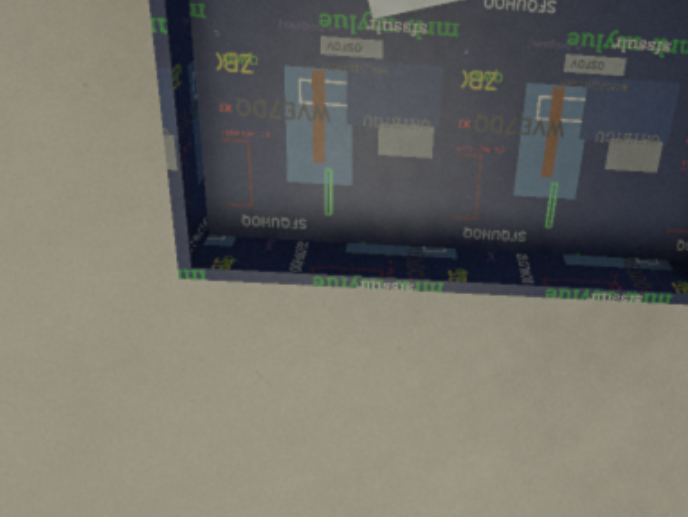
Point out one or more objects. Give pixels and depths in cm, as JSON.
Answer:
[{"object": "tray", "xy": [485, 101], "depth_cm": 24.3}]

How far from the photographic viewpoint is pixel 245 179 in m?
0.26

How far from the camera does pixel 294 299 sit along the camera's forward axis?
0.28 m

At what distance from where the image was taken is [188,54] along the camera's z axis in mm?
240

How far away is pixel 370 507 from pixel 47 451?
0.12m

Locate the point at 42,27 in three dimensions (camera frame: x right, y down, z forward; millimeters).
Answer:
(-84, -64, 250)

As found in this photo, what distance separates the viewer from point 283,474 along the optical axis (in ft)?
1.04

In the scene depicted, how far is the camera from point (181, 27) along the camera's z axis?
9.15 inches

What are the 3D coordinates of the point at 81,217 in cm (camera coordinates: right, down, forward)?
(-8.2, -1.2, 27.6)

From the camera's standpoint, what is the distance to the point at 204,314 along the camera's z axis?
0.944ft

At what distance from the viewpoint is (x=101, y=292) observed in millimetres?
287

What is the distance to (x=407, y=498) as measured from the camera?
1.043 feet
